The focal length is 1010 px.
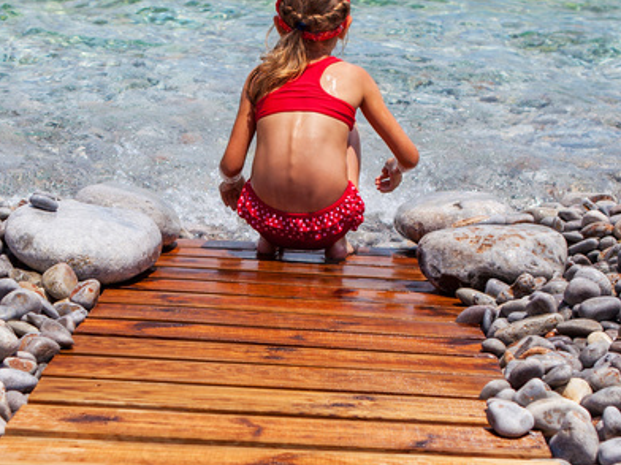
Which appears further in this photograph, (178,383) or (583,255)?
(583,255)

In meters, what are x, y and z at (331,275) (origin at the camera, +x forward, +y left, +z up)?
(4.96, -0.10, -0.21)

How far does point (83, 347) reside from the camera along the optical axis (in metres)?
3.80

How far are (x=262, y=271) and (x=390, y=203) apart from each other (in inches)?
84.5

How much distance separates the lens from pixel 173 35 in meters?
10.3

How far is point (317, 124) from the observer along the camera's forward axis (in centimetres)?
506

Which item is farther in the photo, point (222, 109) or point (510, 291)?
point (222, 109)

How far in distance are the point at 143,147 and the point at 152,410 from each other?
15.2 feet

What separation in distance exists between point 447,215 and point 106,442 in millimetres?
2906

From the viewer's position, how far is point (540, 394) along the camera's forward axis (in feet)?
11.6

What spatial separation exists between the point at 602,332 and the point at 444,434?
4.21 feet

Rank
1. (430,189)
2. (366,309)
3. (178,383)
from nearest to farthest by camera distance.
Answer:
(178,383)
(366,309)
(430,189)

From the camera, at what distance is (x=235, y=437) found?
3063 millimetres

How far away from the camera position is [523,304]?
447 cm

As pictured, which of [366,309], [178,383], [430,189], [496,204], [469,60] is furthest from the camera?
[469,60]

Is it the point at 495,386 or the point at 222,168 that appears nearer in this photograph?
the point at 495,386

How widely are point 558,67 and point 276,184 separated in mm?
5548

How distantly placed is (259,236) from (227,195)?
0.47m

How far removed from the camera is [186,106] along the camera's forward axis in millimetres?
8457

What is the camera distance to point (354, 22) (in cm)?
1107

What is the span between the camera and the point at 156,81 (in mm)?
8977

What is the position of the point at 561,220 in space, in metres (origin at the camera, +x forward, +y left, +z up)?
(5.51, -1.29, 0.05)

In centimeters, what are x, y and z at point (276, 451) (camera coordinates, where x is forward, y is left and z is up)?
(300, 10, -65)
